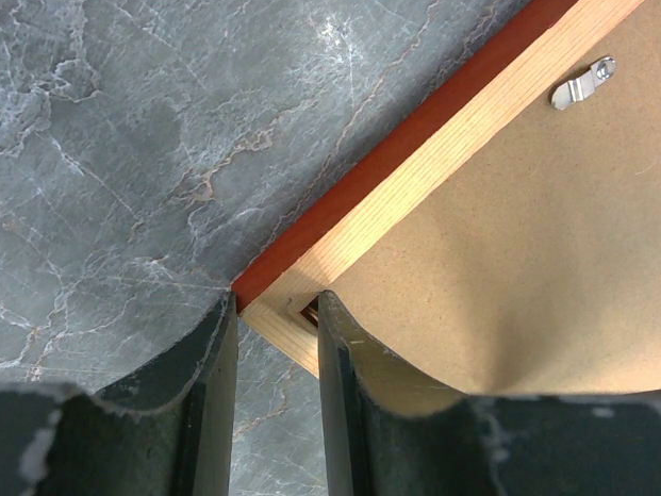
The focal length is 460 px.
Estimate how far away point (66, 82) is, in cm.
11.7
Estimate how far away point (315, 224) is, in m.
0.14
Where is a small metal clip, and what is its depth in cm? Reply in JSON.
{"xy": [577, 88], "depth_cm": 14.5}
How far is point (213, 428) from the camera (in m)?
0.08
